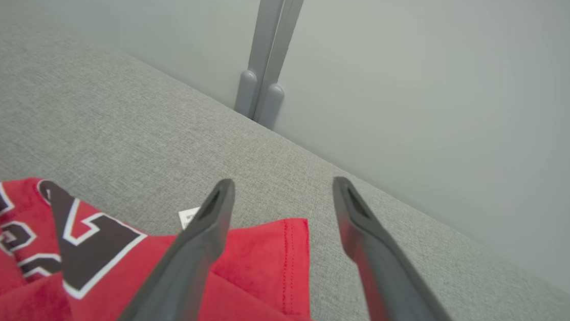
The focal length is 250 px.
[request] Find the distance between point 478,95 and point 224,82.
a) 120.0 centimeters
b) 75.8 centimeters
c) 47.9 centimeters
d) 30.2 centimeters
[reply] c
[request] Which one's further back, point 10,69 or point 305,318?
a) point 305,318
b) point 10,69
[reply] b
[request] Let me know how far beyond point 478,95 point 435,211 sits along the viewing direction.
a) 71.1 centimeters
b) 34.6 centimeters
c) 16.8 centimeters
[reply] c
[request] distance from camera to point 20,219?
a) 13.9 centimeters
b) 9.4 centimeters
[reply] a
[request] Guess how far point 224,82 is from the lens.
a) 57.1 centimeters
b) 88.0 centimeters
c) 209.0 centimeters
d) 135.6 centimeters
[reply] a
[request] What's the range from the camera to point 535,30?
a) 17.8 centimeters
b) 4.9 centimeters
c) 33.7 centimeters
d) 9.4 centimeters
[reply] c
